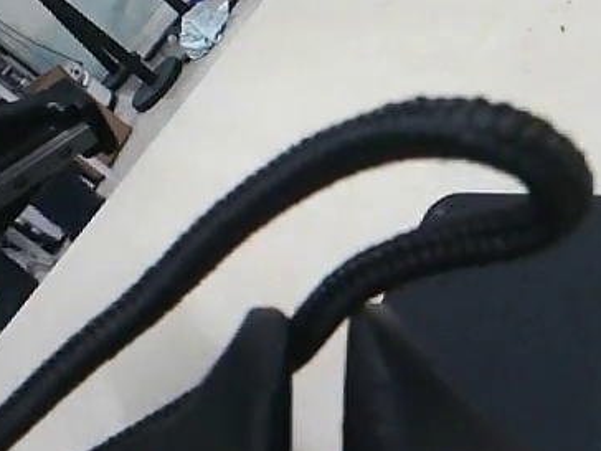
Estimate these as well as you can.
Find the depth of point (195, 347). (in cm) Approximately 47.7 centimetres
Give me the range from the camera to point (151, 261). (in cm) Approximately 60.2 centimetres
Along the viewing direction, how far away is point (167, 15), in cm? Approximately 445.1 centimetres
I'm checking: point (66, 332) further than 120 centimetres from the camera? No
